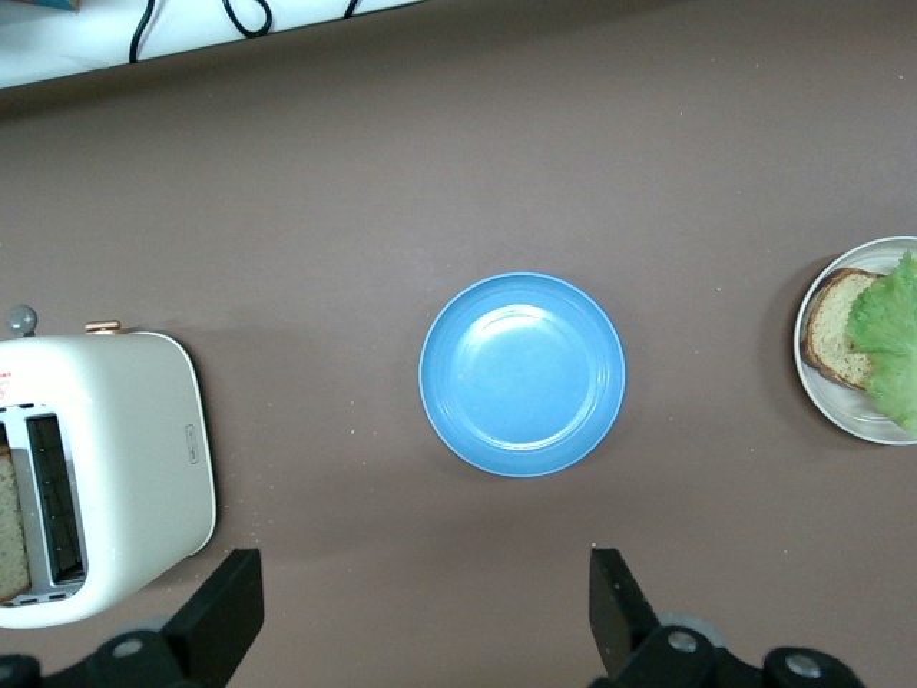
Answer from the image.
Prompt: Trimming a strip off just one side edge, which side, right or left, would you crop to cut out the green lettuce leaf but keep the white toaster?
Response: right

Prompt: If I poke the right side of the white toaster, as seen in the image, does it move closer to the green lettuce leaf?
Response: no

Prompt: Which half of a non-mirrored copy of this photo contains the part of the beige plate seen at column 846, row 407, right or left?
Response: right

